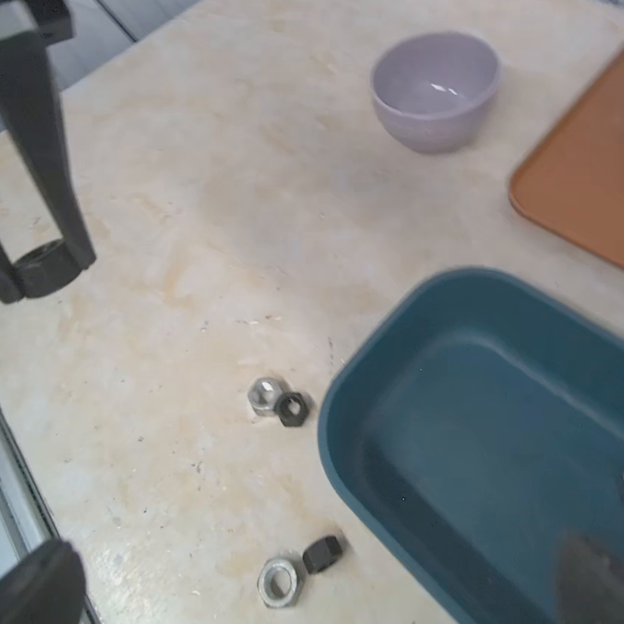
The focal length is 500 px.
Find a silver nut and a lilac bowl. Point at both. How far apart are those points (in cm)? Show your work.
Silver nut: pixel (278, 584), depth ≈ 30.0 cm
Lilac bowl: pixel (436, 78), depth ≈ 48.0 cm
Gap in the image plane ≈ 37.2 cm
Depth gap = 48.0 − 30.0 = 18.0 cm
Total distance = √(gap in the image plane² + depth gap²) = √(37.2² + 18.0²) = 41.3 cm
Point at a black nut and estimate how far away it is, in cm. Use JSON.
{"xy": [322, 553], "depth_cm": 29.2}
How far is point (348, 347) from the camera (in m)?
0.371
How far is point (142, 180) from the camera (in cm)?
51.4
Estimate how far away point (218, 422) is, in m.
0.361
